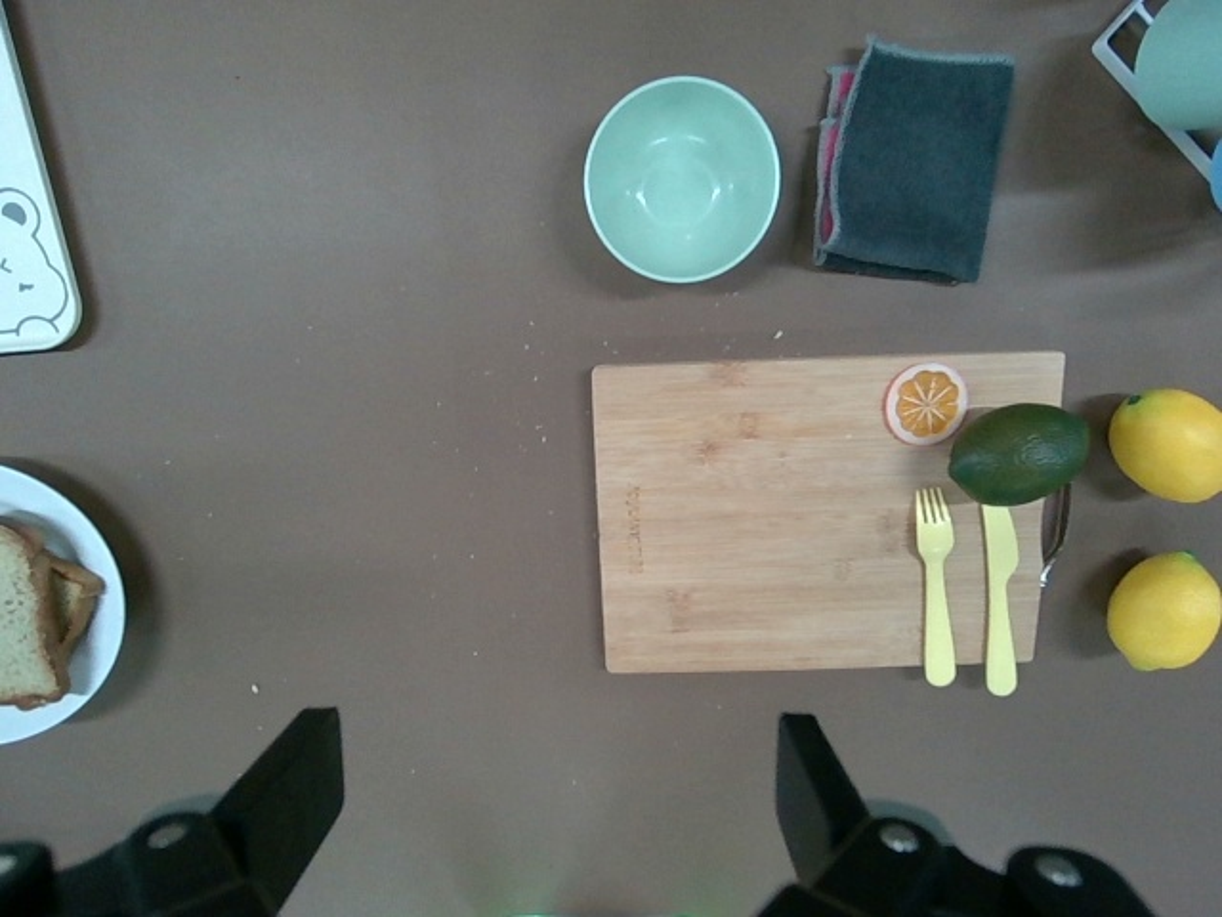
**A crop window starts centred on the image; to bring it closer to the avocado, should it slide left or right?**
Right

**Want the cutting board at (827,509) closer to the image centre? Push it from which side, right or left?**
Right

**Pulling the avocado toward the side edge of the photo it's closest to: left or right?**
Right

